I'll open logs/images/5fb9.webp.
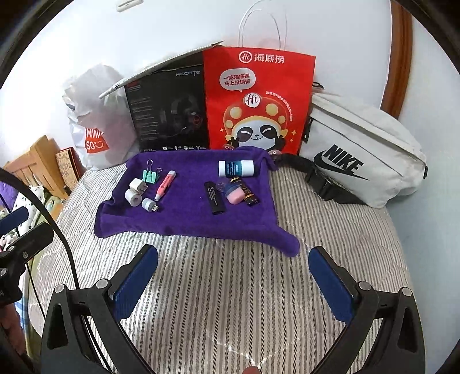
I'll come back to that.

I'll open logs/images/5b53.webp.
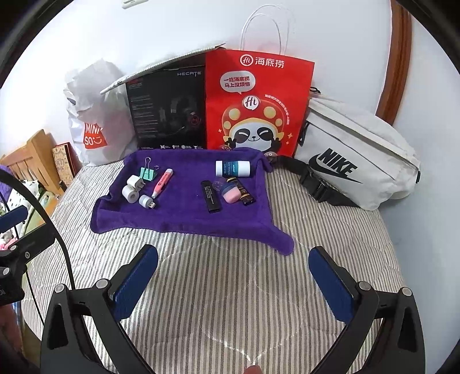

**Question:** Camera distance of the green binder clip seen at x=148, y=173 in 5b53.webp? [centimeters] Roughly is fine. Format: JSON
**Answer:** {"result_cm": 38}

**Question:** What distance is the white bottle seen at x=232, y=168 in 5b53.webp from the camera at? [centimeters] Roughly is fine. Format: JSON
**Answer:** {"result_cm": 38}

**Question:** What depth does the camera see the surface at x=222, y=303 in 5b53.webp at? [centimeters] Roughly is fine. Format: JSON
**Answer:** {"result_cm": 22}

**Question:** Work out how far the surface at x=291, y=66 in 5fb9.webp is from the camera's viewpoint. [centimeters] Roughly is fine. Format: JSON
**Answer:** {"result_cm": 27}

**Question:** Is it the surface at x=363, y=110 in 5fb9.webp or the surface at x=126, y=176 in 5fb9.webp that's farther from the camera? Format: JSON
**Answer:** {"result": "surface at x=126, y=176 in 5fb9.webp"}

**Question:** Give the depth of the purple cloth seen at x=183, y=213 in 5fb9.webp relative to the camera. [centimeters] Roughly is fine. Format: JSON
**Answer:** {"result_cm": 33}

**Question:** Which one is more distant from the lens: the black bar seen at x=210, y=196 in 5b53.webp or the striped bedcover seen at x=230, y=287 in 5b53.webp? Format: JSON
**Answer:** {"result": "black bar"}

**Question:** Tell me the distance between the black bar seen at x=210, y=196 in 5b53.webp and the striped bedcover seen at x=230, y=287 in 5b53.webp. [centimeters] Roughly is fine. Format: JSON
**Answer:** {"result_cm": 18}

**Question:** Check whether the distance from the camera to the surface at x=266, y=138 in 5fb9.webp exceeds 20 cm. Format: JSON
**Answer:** {"result": true}

